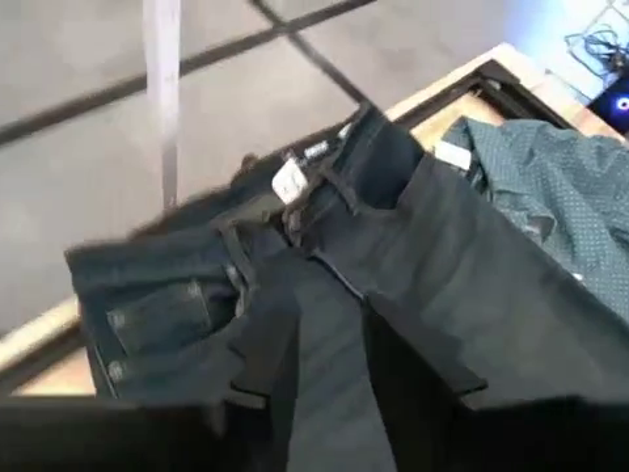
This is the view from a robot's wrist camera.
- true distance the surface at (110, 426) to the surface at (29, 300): 128.1cm
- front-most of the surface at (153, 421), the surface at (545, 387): The surface at (153, 421)
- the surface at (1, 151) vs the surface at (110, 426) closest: The surface at (110, 426)
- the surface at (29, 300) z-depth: 107.3cm
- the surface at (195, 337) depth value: 34.8cm
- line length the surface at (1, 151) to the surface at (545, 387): 150.3cm
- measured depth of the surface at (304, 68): 183.6cm
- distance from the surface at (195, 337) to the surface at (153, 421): 33.3cm
